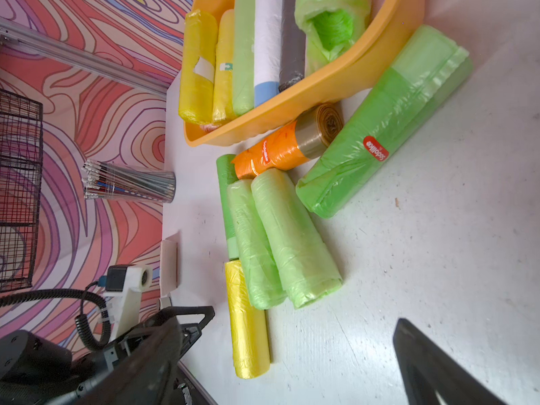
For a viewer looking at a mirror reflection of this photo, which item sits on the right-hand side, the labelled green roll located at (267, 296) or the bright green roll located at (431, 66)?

The labelled green roll

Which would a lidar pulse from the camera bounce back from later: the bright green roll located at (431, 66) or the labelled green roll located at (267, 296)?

The labelled green roll

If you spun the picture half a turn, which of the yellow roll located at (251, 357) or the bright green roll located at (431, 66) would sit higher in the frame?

The yellow roll

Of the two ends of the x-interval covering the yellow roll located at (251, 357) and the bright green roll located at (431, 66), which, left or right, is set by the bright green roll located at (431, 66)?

Right

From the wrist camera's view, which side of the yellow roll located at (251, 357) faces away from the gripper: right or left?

Left

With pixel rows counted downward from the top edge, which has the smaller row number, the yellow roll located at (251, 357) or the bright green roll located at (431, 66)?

The bright green roll

